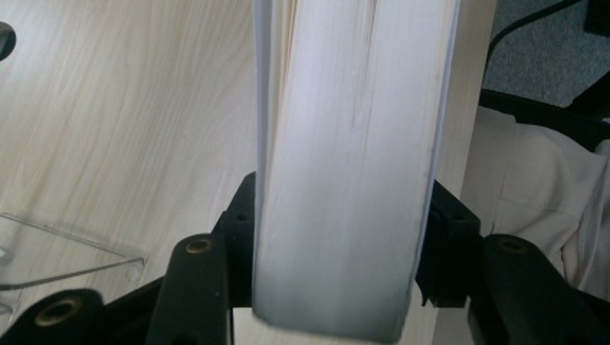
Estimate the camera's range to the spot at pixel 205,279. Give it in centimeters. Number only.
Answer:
6.2
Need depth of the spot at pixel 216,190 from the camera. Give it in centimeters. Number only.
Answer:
30.7
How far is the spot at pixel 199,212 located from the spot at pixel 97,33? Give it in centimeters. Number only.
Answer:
22.7
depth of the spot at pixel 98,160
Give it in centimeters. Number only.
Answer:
31.4
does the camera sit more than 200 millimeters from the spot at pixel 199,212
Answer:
yes
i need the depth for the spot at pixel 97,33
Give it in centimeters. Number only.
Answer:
33.5
